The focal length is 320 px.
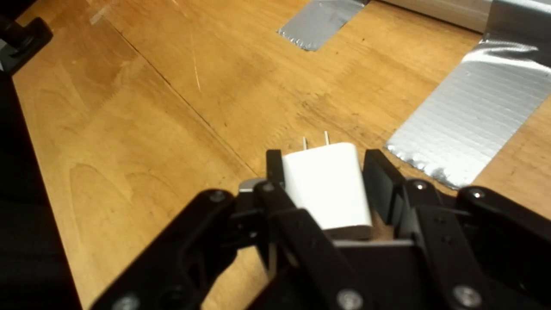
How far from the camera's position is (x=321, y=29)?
0.846 feet

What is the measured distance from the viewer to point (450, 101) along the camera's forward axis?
0.189 metres

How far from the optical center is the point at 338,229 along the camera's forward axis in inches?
5.82

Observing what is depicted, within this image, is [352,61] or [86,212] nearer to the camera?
[352,61]

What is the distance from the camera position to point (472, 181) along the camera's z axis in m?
0.165

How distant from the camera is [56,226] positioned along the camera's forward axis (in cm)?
27.5

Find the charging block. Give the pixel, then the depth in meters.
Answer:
[326,185], 0.155 meters

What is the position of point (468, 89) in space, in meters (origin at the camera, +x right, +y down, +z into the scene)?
(0.114, -0.040, 0.188)

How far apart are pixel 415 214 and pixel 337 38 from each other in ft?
0.602

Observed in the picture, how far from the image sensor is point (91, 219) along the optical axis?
0.264 meters

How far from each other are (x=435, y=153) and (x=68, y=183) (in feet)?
1.017

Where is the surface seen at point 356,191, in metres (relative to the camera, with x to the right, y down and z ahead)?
(0.038, 0.017, 0.152)

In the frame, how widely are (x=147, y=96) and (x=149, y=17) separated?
5.11 inches

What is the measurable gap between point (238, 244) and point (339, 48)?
181 mm

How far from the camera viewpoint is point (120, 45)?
1.232 feet

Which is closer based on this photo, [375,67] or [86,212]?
[375,67]

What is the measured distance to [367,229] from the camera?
0.490 feet

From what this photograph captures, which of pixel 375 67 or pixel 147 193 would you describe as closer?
pixel 375 67
